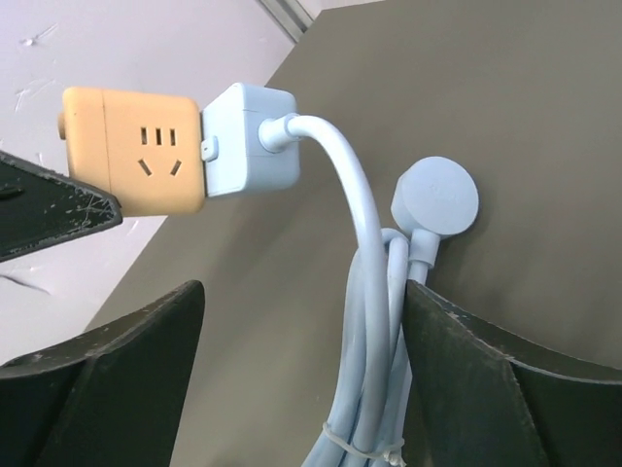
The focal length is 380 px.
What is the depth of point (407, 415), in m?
0.15
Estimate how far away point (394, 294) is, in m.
0.13
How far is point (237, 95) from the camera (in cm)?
15.0
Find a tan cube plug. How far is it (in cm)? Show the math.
Location: (132, 141)
Edges: (131, 92), (131, 215)
Apparent size = 215 - 92 = 123 px
True size ≈ 5.3 cm
Distance from the camera = focal length × true size / apparent size = 380 × 5.3 / 123 = 16.4 cm
